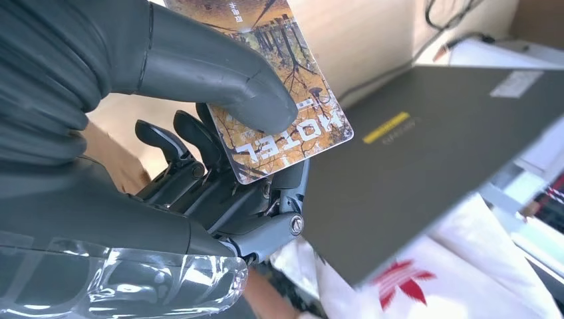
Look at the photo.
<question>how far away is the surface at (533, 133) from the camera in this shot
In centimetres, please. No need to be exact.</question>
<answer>25cm</answer>
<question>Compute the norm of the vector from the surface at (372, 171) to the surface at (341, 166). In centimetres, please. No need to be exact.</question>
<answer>4cm</answer>
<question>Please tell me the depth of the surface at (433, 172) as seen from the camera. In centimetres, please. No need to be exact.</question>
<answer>26cm</answer>
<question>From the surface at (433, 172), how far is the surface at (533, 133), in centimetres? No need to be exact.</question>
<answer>9cm</answer>
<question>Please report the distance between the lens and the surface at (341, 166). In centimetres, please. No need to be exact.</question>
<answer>33cm</answer>
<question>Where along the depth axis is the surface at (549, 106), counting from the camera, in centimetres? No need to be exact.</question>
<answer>27cm</answer>
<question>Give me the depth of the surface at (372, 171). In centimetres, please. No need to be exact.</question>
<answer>30cm</answer>
